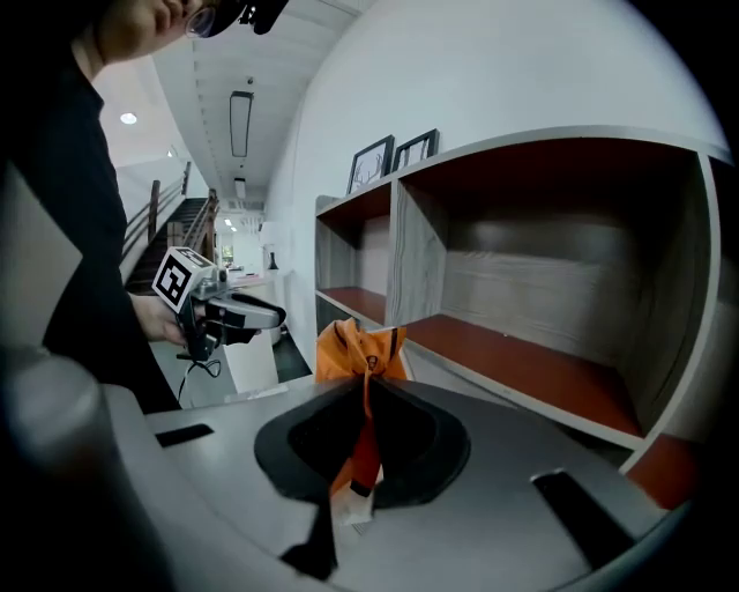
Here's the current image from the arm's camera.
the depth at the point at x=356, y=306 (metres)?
0.346 metres

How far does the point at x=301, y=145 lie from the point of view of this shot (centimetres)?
103.8 centimetres

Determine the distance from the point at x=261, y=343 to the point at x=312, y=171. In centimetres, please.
105.3 centimetres

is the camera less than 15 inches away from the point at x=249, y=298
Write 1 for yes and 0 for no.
1

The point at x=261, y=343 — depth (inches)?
37.3 inches

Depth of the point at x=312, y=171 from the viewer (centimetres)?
84.0 centimetres

